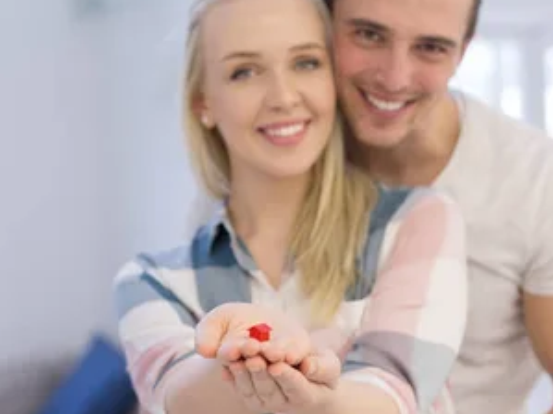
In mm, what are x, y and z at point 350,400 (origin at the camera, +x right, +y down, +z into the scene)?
(67, 176, 1305)

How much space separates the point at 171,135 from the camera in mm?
5567

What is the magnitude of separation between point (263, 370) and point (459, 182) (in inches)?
25.2

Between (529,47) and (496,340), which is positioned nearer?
(496,340)

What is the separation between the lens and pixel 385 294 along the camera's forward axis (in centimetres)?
143

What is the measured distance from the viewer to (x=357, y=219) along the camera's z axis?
1.51 meters

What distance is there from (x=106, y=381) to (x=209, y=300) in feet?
12.8

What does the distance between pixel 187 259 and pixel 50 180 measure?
15.1 ft

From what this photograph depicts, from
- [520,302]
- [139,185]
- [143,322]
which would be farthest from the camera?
[139,185]

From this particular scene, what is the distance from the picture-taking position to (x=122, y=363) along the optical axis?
525cm

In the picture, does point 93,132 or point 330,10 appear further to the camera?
point 93,132

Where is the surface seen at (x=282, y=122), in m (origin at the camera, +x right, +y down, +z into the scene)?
(0.01, -0.09, 1.52)

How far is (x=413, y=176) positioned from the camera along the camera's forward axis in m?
1.80

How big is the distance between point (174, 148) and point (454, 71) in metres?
3.84

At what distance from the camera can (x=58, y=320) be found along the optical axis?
20.0 feet

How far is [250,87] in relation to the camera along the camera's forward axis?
1.52 metres

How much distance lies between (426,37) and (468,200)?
8.0 inches

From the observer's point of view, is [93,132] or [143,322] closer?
[143,322]

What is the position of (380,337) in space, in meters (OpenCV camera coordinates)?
(0.10, 0.13, 1.40)

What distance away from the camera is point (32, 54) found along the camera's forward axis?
6003 millimetres

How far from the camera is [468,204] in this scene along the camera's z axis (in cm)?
174

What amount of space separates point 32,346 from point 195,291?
4.64 metres

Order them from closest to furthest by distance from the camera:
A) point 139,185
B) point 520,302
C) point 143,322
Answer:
point 143,322, point 520,302, point 139,185
